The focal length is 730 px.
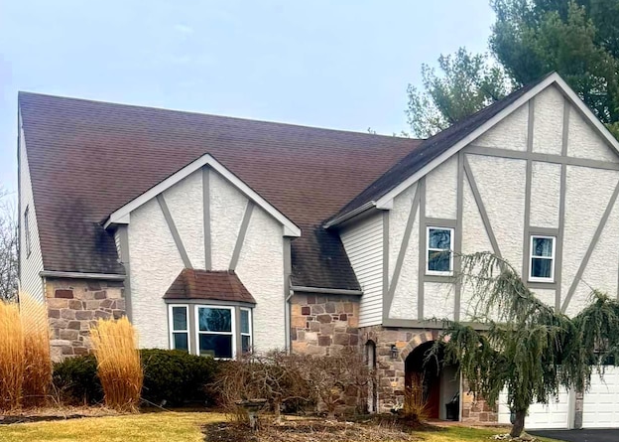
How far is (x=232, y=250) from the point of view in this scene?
17.1 metres

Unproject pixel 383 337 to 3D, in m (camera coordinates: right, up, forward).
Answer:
(1.67, -2.62, 16.44)

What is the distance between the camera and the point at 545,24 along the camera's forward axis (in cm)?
2481

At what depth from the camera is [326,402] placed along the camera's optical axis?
14.4 m

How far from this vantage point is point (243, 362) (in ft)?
44.5

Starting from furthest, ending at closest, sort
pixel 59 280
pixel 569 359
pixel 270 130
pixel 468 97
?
pixel 468 97
pixel 270 130
pixel 59 280
pixel 569 359

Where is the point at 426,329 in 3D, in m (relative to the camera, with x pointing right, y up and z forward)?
(2.68, -2.49, 16.67)

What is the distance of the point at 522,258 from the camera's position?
17.4 meters

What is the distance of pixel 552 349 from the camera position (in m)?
12.5

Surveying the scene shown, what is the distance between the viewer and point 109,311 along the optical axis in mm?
16046

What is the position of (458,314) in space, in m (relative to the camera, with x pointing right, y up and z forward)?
(3.49, -2.18, 16.92)

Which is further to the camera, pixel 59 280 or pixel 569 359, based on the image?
pixel 59 280

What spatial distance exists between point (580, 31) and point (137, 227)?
1595cm

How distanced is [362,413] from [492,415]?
3.46 meters

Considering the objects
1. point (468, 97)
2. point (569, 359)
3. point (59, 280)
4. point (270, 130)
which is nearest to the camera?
point (569, 359)

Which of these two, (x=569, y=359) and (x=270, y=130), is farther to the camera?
(x=270, y=130)

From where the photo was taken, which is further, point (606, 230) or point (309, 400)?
point (606, 230)

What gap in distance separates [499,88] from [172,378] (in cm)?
1795

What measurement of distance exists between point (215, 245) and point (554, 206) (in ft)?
26.9

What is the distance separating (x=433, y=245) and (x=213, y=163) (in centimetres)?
534

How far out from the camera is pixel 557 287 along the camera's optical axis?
17.6 m

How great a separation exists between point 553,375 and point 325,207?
876cm

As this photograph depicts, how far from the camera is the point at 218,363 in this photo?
15209 mm
